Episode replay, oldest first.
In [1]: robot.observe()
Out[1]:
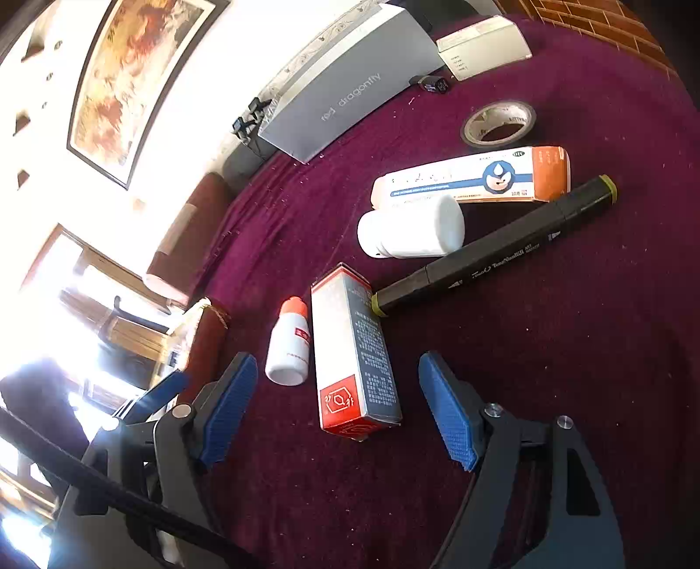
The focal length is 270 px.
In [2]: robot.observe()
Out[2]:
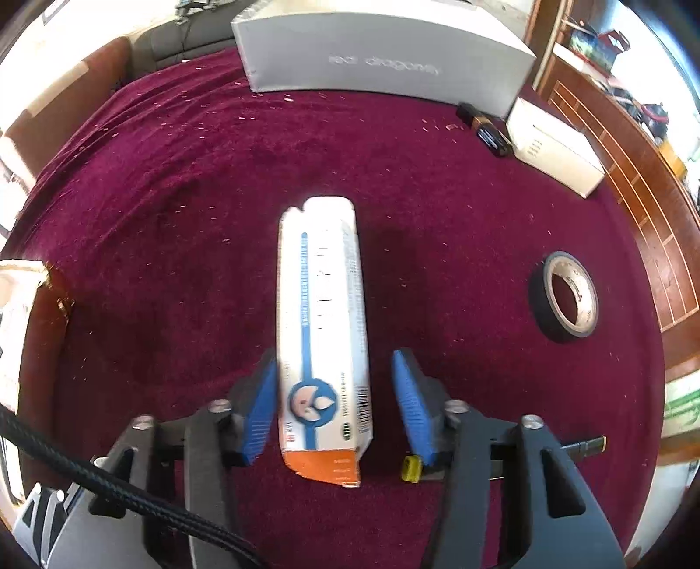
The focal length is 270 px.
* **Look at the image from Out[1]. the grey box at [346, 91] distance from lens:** 0.295 metres
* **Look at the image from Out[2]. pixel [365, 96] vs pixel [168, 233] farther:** Pixel [365, 96]
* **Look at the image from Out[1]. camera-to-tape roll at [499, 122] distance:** 0.145 metres
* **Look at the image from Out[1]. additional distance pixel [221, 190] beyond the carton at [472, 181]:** 1.573 metres
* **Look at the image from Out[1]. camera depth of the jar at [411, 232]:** 0.136 metres
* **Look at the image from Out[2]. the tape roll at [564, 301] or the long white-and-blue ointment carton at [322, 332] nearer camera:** The long white-and-blue ointment carton
